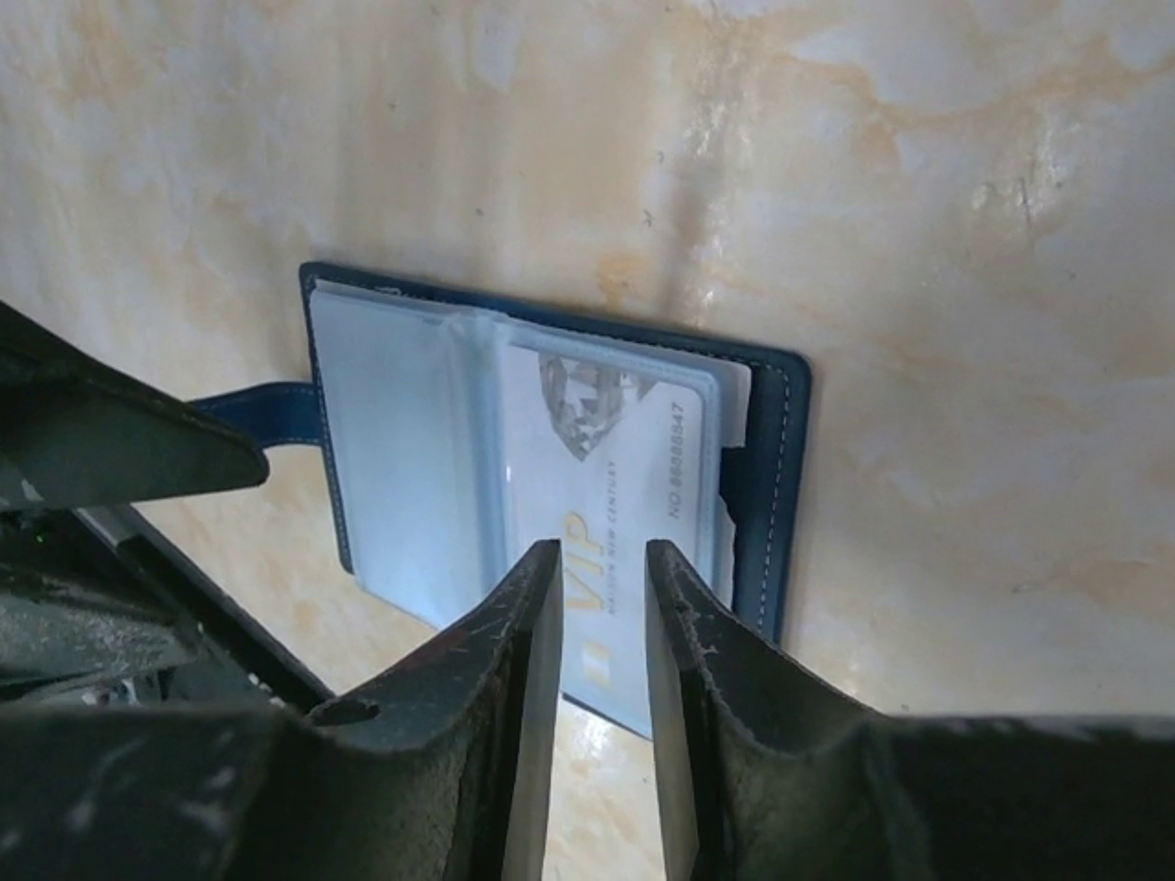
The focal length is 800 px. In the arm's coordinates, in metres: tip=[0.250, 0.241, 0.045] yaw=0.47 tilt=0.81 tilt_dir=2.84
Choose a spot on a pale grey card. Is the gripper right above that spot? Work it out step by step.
Pale grey card: at (625, 461)
Going straight down, the gripper lands at: (669, 516)
Error right in the picture ≈ -0.011 m
Error up in the picture ≈ 0.010 m
Picture right, in the arm's axes = (cos(yaw), sin(yaw)) = (cos(0.47), sin(0.47)) = (0.892, 0.453)
Picture up, in the arm's axes = (-sin(yaw), cos(yaw)) = (-0.453, 0.892)
Move = error right × picture right + error up × picture up = -0.011 × (0.892, 0.453) + 0.010 × (-0.453, 0.892) = (-0.014, 0.004) m
New position = tip + move = (0.250, 0.241) + (-0.014, 0.004) = (0.236, 0.245) m
Length of the move = √((-0.014)² + 0.004²) = 0.015 m
Lined up (within 0.02 m)? 0.015 < 0.02, so yes
